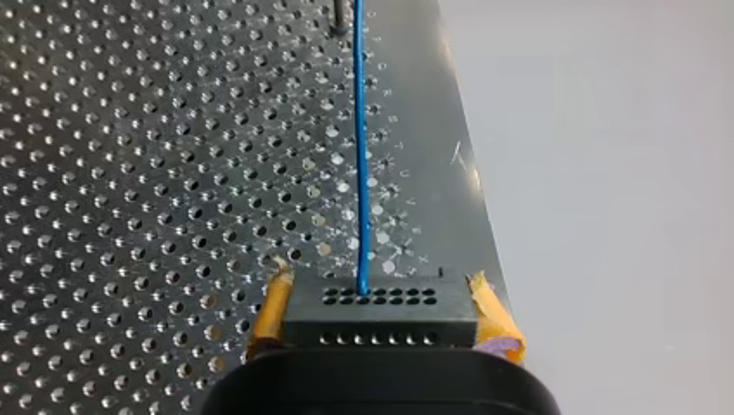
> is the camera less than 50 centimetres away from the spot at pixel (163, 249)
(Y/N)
Y
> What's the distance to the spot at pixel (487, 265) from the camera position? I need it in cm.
It's 34.3 centimetres away.
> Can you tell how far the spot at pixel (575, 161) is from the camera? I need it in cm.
About 36.3 centimetres.
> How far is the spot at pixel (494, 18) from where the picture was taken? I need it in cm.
37.9 centimetres or so.
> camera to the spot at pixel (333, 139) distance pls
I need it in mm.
Roughly 358 millimetres from the viewpoint.
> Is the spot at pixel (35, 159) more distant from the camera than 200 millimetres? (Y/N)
Y
